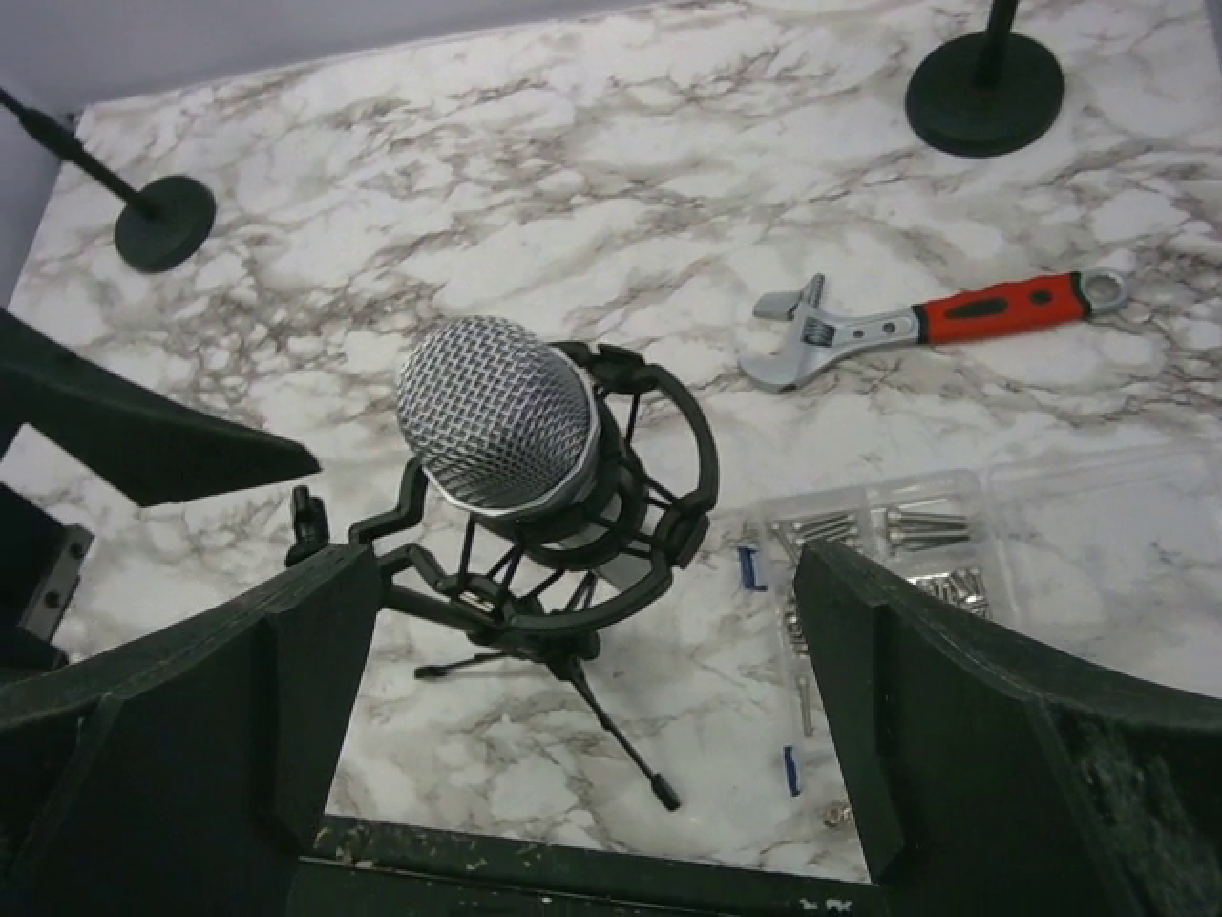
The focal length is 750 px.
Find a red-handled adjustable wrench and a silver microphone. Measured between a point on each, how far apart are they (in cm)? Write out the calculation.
Red-handled adjustable wrench: pixel (821, 339), depth ≈ 52.7 cm
Silver microphone: pixel (493, 409), depth ≈ 17.0 cm
Difference across the image ≈ 18.8 cm
Depth difference = 52.7 − 17.0 = 35.7 cm
Total distance = √(difference across the image² + depth difference²) = √(18.8² + 35.7²) = 40.3 cm
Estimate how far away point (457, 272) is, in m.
0.643
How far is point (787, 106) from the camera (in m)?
0.616
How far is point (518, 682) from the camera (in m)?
0.512
